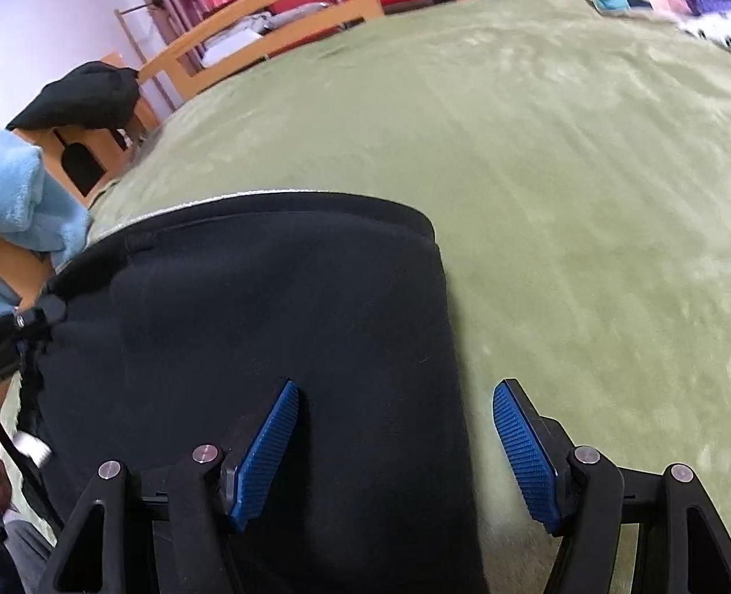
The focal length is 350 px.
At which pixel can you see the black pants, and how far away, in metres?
[275,339], 0.142 metres

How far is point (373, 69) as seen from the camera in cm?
53.9

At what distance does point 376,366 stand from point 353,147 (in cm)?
31.8

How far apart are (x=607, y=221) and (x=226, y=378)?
0.251 meters

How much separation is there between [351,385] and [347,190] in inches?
9.48

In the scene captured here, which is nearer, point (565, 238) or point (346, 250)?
point (346, 250)

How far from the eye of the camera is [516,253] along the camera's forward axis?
214mm

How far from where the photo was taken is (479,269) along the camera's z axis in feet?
0.718

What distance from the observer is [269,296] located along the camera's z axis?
15.2 centimetres

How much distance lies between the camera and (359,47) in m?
0.676

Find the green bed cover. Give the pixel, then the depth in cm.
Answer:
(618, 247), 18.5 cm

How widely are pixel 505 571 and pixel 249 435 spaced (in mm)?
134

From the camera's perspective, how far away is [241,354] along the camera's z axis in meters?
0.143

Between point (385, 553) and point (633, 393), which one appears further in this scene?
point (633, 393)

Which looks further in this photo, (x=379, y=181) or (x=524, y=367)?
(x=379, y=181)

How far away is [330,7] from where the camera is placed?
76.8 cm

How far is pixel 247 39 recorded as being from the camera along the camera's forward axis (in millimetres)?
1468

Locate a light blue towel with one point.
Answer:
(7, 196)

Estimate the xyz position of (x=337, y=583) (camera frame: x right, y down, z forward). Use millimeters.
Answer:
(-11, 92, 85)

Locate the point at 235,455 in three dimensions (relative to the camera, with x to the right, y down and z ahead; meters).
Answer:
(-0.031, 0.037, 0.072)

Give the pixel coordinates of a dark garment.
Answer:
[81, 96]
